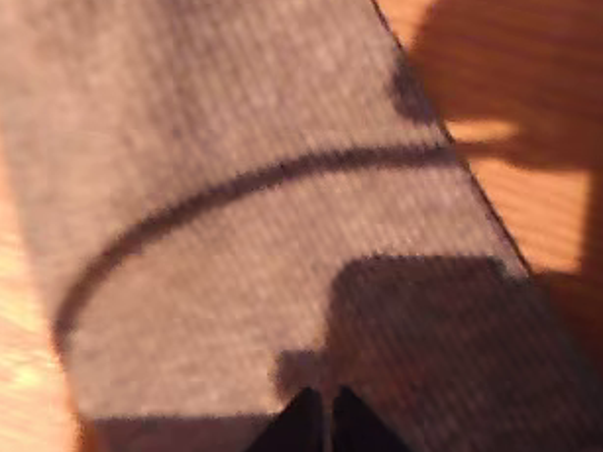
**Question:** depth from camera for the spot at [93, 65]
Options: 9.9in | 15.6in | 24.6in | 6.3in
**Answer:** 6.3in

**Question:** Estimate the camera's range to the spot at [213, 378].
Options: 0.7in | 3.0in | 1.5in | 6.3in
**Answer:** 6.3in

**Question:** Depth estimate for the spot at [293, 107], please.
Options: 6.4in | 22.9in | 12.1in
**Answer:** 6.4in

